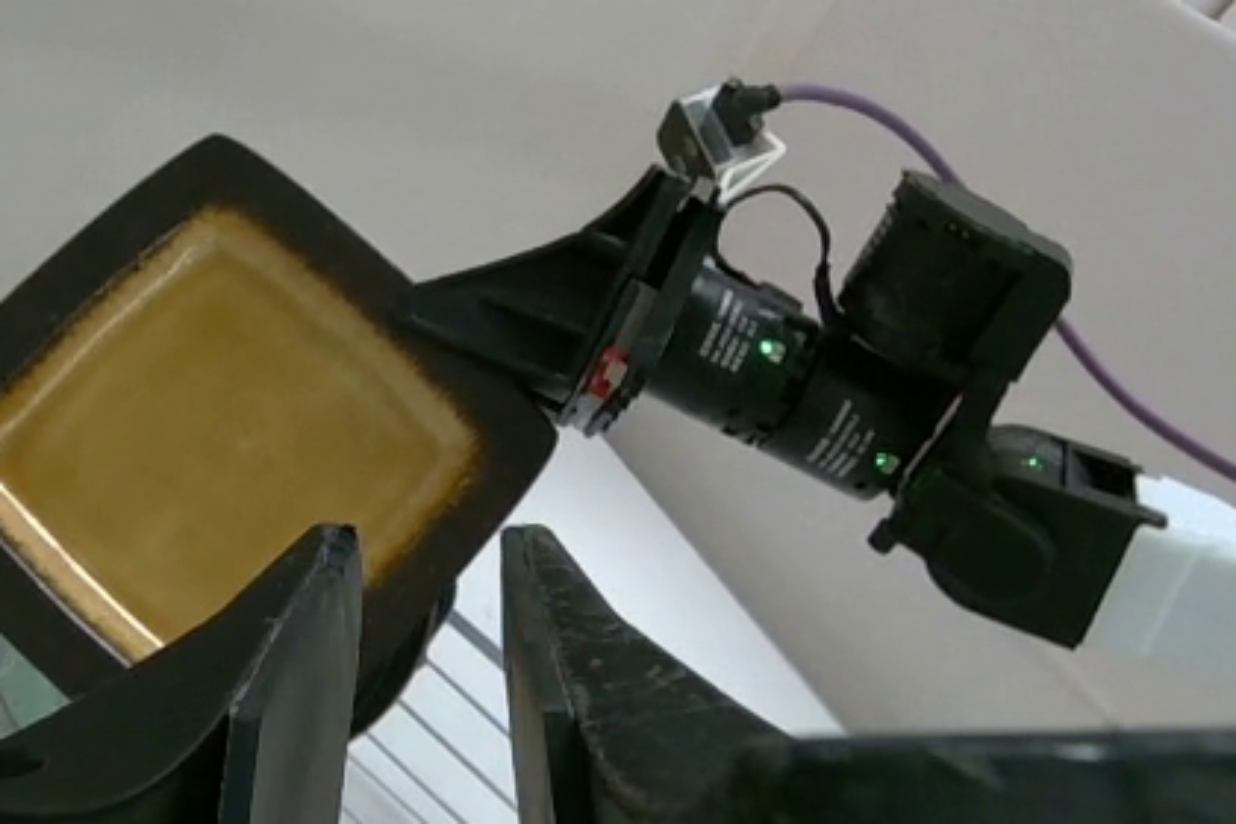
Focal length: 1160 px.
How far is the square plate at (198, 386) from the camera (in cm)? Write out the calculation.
Actual span: about 19.3 cm
Edge pixels: (33, 661), (405, 280)
Span in pixels = sqrt((405 - 33)^2 + (661 - 280)^2) = 532 px
Distance = focal length * actual span / span in pixels = 1160 * 19.3 / 532 = 42.1 cm
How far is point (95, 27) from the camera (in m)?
0.641
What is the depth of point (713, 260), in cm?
45.1
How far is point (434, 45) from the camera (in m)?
0.784
